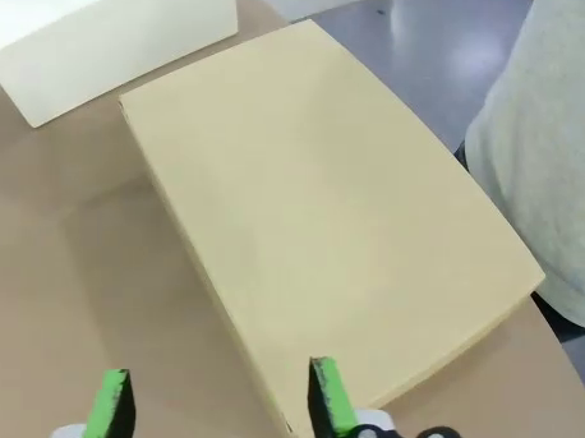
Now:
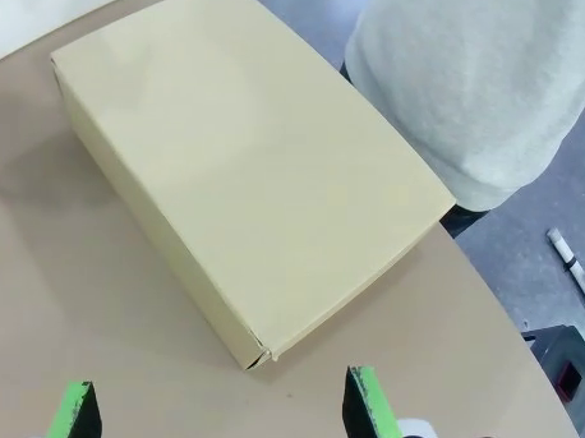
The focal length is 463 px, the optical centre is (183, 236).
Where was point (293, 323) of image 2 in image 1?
hidden
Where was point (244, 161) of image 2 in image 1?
[305, 218]
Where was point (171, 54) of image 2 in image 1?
[241, 99]
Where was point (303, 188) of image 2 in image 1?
[368, 252]
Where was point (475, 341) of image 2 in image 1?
out of view
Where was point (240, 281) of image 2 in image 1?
[280, 354]
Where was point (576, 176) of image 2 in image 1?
out of view
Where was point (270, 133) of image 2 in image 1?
[338, 188]
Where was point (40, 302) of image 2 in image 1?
[89, 348]
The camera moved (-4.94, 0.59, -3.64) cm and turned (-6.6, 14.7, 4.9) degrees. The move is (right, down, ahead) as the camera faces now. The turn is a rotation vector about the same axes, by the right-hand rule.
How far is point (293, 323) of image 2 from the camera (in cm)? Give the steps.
Same point in image 1: hidden, so can't triangulate
Depth ≈ 31.5 cm
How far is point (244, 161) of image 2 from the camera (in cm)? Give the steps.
Same point in image 1: (305, 218)
Lens distortion: small
Without the rotation = (305, 218) rotated by (6.6, -14.7, -4.9) degrees = (180, 160)
Parallax in x = 180 − 244 = -64 px
Pixels from centre = 180 − 183 = -3 px
Depth = (focal length × move right − pixels from centre × move ahead) / parallax = (463 × (-4.94) − (-3) × (-3.64)) / (-64) = (-2287.22 − 10.92) / (-64) = -2298.14 / (-64) = 35.9 cm
